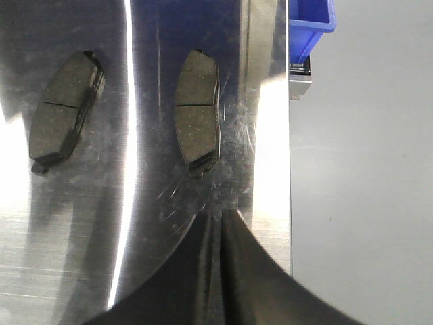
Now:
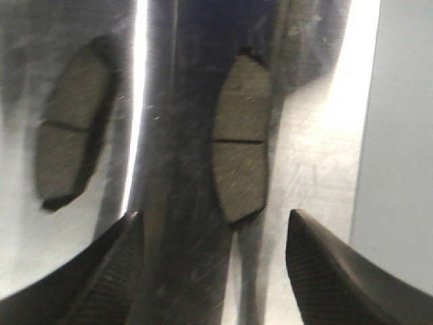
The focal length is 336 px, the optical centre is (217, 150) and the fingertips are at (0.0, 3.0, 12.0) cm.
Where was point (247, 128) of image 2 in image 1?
[199, 95]
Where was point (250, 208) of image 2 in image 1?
[205, 150]
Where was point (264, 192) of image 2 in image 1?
[214, 139]
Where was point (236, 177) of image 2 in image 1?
[193, 129]
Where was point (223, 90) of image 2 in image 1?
[181, 72]
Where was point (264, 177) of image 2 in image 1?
[214, 128]
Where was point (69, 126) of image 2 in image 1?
[62, 103]
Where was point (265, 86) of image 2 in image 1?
[211, 68]
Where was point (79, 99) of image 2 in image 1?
[71, 85]
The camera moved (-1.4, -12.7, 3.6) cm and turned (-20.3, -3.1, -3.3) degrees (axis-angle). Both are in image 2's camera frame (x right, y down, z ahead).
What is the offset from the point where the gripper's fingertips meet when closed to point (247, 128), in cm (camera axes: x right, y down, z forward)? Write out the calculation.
Same point in image 1: (199, 95)
Lens distortion: small
With the camera's turn undone = (199, 95) rotated by (20.3, 3.1, 3.3) degrees = (224, -41)
Shift in y = -41 − 128 = -169 px
Pixels from centre = -41 − 150 = -191 px
Depth = (focal length × move down − pixels from centre × move ahead) / shift = (336 × (-12.7) − (-191) × 3.6) / (-169) = (-4267.2 − (-687.6)) / (-169) = -3579.6 / (-169) = 21.2 cm
Right of the camera = (x − centre x) × depth / focal length = (247 − 217) × 21.2 / 336 = 1.9 cm
Down from the camera = (y − centre y) × depth / focal length = (128 − 150) × 21.2 / 336 = -1.4 cm
From the fingertips = (right, down, depth) − fingertips = (1.9, -1.4, 21.2) − (0.0, 3.0, 12.0) = (1.9, -4.4, 9.2) cm
Is that point where the fingertips would close? no
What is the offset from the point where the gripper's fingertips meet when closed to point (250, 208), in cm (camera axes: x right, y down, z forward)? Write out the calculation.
Same point in image 1: (205, 150)
Lens distortion: small
With the camera's turn undone = (205, 150) rotated by (20.3, 3.1, 3.3) degrees = (227, 26)
Shift in y = 26 − 208 = -182 px
Pixels from centre = 26 − 150 = -124 px
Depth = (focal length × move down − pixels from centre × move ahead) / shift = (336 × (-12.7) − (-124) × 3.6) / (-182) = (-4267.2 − (-446.4)) / (-182) = -3820.8 / (-182) = 21.0 cm
Right of the camera = (x − centre x) × depth / focal length = (250 − 217) × 21.0 / 336 = 2.1 cm
Down from the camera = (y − centre y) × depth / focal length = (208 − 150) × 21.0 / 336 = 3.6 cm
From the fingertips = (right, down, depth) − fingertips = (2.1, 3.6, 21.0) − (0.0, 3.0, 12.0) = (2.1, 0.6, 9.0) cm
Is that point where the fingertips would close? no
